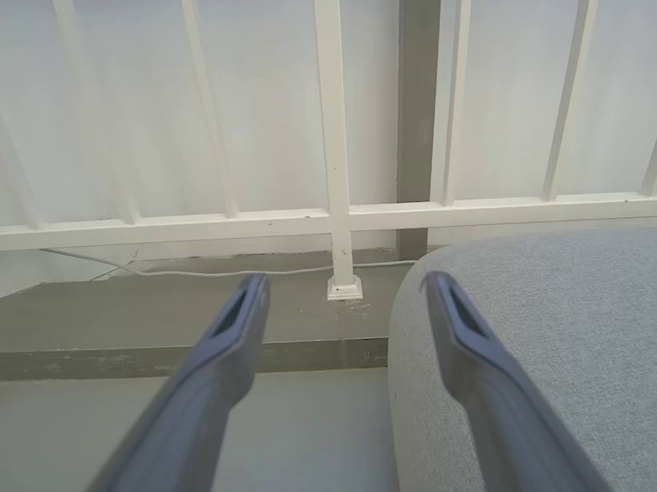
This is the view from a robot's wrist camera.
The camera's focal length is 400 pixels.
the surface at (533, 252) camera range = 0.40 metres
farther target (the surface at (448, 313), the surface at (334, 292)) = The surface at (334, 292)
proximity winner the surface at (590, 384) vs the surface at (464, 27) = The surface at (590, 384)
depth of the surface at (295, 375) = 0.72 metres
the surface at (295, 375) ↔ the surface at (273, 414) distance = 0.09 metres
